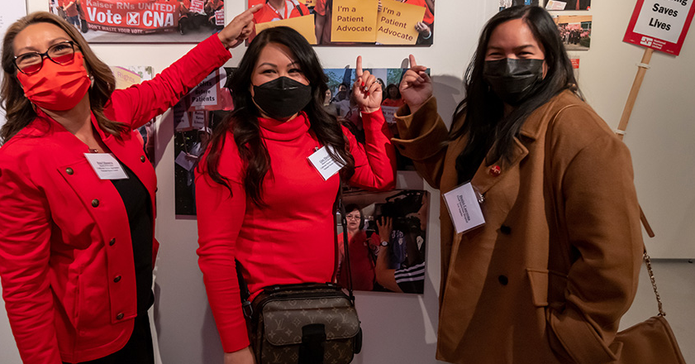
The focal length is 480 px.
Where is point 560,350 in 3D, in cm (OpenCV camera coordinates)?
(62, 49, 149)

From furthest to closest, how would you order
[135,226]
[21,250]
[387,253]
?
[387,253] → [135,226] → [21,250]

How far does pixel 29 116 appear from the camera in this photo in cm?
147

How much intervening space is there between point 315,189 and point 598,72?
3.80 metres

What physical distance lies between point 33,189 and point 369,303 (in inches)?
54.8

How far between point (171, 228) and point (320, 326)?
2.89ft

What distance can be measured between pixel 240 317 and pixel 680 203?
4.65 m

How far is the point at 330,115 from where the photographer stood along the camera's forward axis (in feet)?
5.85

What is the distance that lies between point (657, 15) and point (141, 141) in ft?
14.7

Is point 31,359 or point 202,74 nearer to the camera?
point 31,359

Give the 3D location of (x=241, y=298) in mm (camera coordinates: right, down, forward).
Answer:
(-369, 400, 1625)

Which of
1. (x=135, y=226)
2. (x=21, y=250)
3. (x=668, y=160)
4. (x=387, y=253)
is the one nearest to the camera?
(x=21, y=250)

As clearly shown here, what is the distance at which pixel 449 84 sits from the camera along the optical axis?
6.50 feet

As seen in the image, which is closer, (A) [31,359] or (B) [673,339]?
(A) [31,359]

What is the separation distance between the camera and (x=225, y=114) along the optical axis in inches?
77.1

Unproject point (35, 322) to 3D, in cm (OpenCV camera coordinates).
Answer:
(-96, 43, 139)

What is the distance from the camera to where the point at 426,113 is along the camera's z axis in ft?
5.73

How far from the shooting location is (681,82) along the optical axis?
14.7 feet

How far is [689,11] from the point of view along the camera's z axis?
170 inches

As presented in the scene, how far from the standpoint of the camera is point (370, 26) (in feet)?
6.23

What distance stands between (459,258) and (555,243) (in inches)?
11.5

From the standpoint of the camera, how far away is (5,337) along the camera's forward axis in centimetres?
208

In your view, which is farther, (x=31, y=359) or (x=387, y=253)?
(x=387, y=253)
